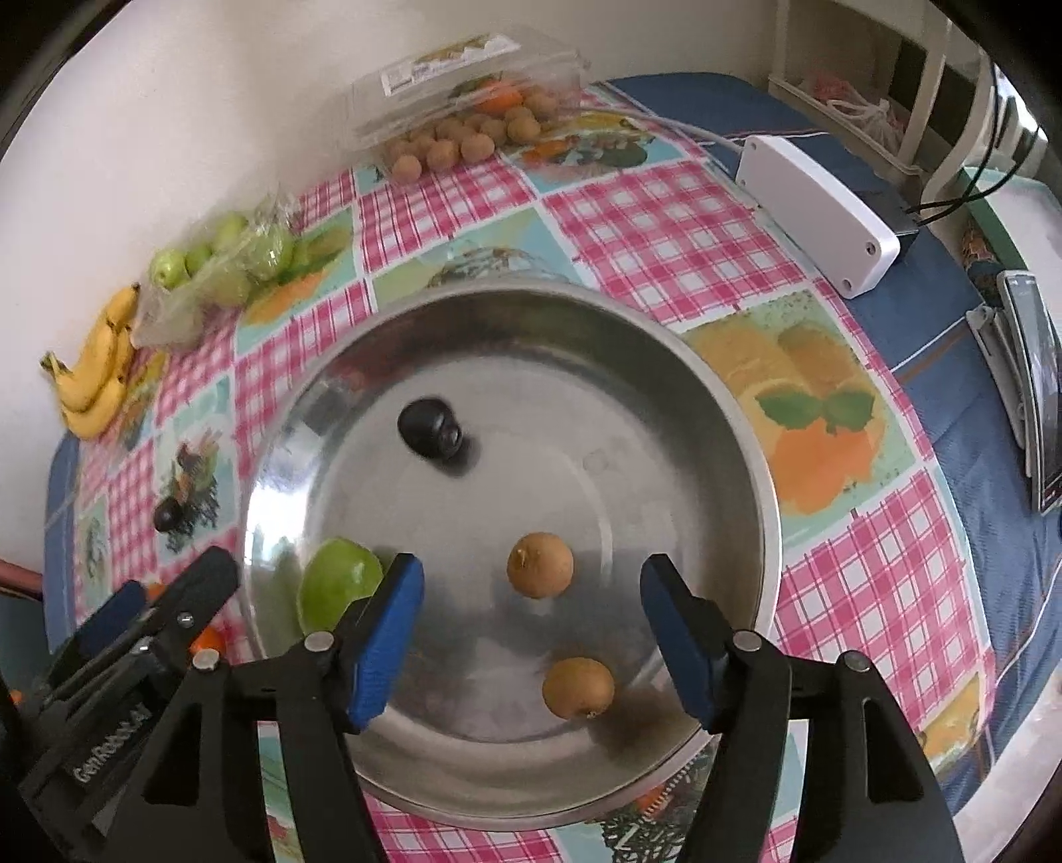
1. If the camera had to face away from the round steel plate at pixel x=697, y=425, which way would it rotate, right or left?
left
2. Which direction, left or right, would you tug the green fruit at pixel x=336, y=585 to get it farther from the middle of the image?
left
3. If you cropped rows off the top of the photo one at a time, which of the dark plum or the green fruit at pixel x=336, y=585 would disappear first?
the dark plum
